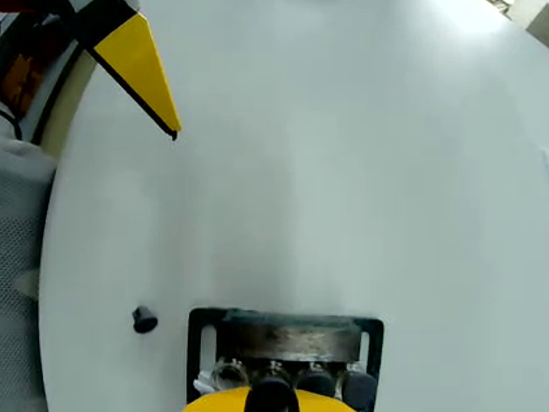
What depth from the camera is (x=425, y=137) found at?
22.9 cm

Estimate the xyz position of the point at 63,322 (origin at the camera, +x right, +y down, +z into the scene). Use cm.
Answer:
(-18.4, 9.1, 17.3)

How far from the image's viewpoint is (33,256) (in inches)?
7.82

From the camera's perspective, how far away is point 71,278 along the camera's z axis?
0.185m

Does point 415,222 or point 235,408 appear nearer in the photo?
point 235,408

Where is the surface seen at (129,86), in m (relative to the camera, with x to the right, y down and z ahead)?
(-0.047, -0.043, 0.079)

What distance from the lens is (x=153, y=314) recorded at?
6.98 inches

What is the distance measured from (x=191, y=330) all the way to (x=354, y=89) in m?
0.249

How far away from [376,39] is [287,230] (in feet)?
0.841

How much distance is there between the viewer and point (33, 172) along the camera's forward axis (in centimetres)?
20.0

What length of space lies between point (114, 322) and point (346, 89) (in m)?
0.284

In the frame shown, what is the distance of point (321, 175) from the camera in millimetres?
213

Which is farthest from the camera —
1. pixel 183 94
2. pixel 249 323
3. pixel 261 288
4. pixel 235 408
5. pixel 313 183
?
pixel 183 94

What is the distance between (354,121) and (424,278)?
5.60 inches

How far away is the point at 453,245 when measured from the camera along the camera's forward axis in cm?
19.8

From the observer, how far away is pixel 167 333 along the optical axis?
6.87 inches

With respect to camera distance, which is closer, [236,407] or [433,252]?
[236,407]

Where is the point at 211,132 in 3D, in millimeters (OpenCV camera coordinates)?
(-51, -63, 224)

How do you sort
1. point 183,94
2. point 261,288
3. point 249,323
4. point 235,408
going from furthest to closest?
1. point 183,94
2. point 261,288
3. point 249,323
4. point 235,408

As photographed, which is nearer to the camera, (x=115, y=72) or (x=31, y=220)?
(x=115, y=72)

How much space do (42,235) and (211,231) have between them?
192 mm

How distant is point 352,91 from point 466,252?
0.575 feet

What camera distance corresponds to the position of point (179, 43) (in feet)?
0.867
